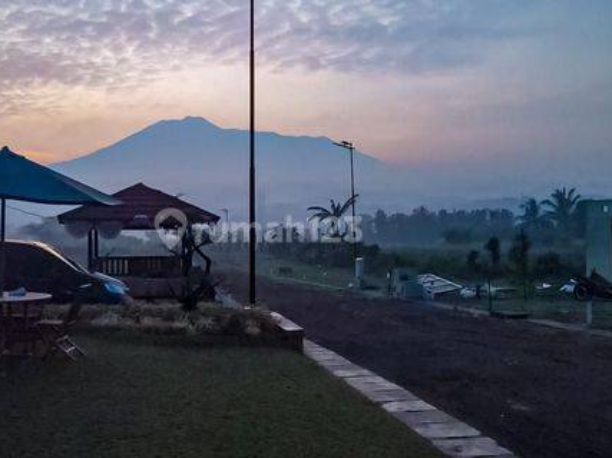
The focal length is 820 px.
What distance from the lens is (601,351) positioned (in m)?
13.1

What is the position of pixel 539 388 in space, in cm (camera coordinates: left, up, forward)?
(-267, -183, 959)

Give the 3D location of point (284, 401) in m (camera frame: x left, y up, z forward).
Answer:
(0.19, -1.51, 7.20)

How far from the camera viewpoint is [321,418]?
258 inches

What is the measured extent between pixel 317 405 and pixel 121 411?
1.68 meters

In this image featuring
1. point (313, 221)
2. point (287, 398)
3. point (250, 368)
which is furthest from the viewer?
point (313, 221)

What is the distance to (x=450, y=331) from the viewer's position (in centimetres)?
1608

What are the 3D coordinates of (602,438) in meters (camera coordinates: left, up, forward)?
(-2.51, -1.78, 7.13)

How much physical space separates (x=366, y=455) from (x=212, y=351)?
502 centimetres

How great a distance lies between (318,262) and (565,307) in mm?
29341

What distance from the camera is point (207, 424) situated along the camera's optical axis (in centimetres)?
620

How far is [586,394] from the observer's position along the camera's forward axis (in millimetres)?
9260

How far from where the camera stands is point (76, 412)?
643cm

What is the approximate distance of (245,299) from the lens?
22.3m

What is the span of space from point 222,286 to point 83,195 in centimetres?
1714

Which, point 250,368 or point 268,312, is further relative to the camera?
point 268,312

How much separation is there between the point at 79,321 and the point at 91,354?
191 cm

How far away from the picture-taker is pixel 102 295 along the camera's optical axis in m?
14.7

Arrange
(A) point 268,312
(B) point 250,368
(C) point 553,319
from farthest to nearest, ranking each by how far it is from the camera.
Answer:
(C) point 553,319 → (A) point 268,312 → (B) point 250,368

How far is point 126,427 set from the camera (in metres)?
6.01

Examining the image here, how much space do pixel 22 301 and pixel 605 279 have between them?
22.5m

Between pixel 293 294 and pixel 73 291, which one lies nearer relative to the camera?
pixel 73 291

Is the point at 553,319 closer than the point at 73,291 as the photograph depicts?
No
